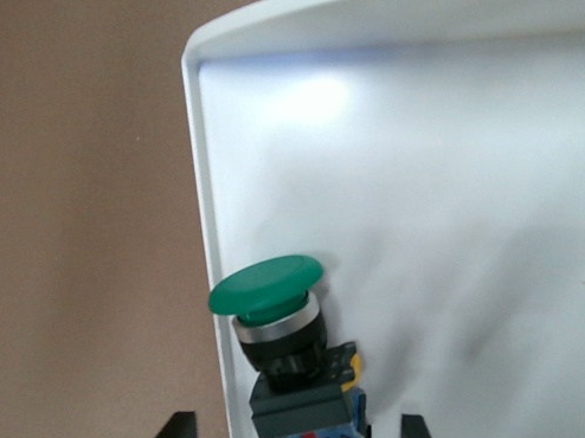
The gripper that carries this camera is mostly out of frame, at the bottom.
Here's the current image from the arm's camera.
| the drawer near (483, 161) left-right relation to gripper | right |
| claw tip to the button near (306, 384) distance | 1.9 cm |
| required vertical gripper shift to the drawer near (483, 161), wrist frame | up by 9.7 cm |
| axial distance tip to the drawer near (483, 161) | 0.5 cm |
